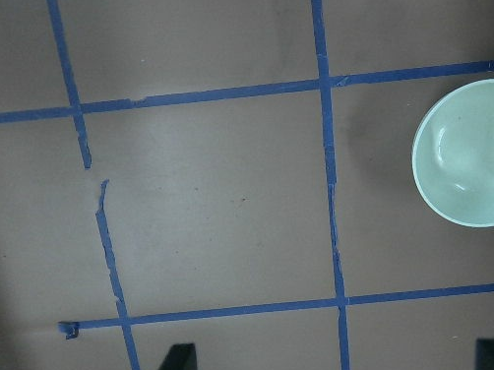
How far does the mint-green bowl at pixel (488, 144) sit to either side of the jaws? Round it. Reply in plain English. To line the gripper up with the mint-green bowl at pixel (488, 144), it needs to move 18 centimetres right.
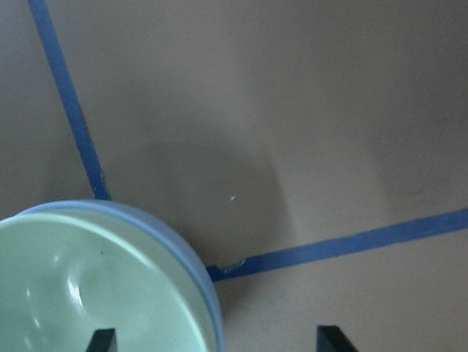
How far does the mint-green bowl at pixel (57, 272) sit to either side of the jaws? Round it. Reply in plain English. To line the gripper up with the mint-green bowl at pixel (57, 272), it needs to move 9 centimetres left.
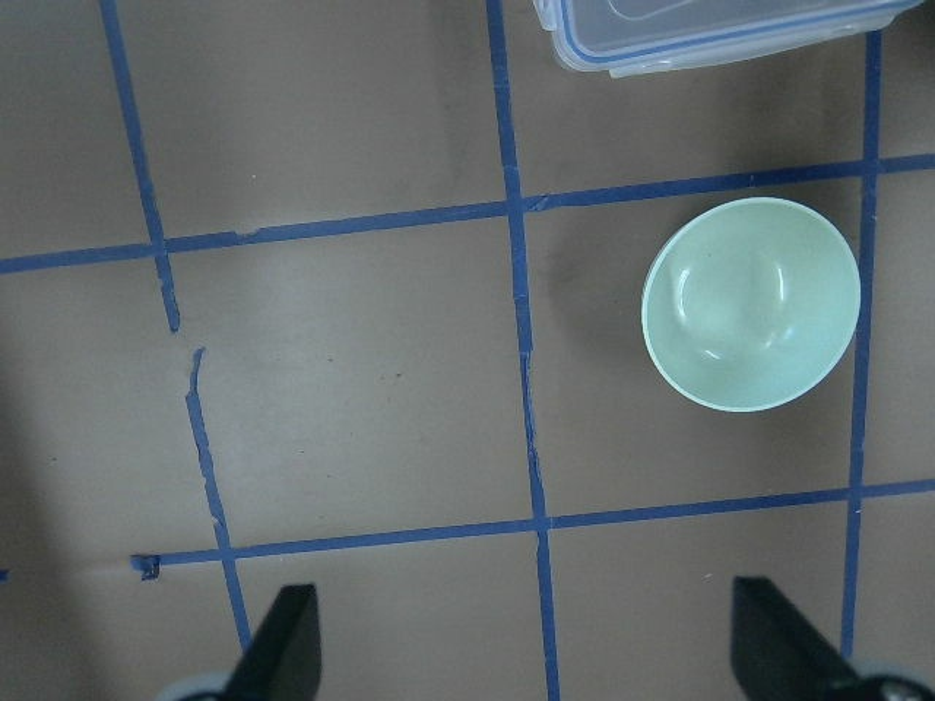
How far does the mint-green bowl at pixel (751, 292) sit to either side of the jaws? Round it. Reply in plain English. To line the gripper up with the mint-green bowl at pixel (751, 292), it needs to move 18 centimetres right.
